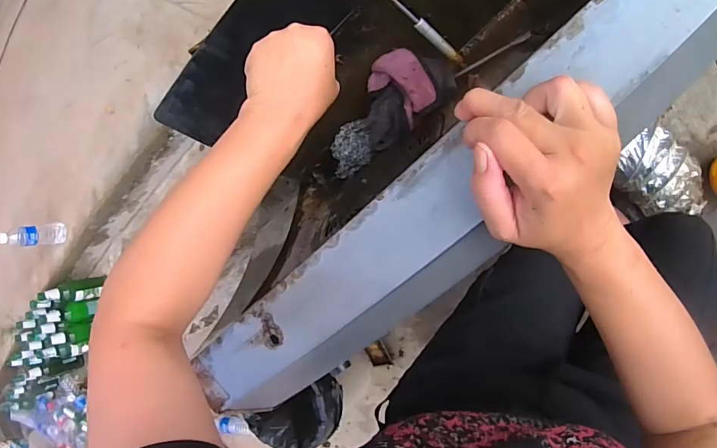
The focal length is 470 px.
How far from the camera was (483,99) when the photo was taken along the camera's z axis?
249 mm

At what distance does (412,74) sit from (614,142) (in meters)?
0.36

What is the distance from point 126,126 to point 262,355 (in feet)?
3.02

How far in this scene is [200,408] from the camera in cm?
26.7

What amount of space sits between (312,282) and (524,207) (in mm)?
162

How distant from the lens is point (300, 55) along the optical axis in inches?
13.74

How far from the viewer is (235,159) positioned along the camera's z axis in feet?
1.07

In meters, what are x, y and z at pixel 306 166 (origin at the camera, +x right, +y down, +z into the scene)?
(-0.079, -0.088, 0.717)

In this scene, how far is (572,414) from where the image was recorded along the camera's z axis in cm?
43.6

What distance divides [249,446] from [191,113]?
4.158 feet

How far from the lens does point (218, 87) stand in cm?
53.4

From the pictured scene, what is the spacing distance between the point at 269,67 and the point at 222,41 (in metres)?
0.20

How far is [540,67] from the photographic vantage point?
0.25 meters

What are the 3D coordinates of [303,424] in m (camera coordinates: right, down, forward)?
(-0.122, 0.469, 1.024)

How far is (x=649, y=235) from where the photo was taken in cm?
52.5

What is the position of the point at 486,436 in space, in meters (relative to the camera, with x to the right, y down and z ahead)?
(0.086, 0.137, 0.277)

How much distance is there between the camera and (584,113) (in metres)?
0.23
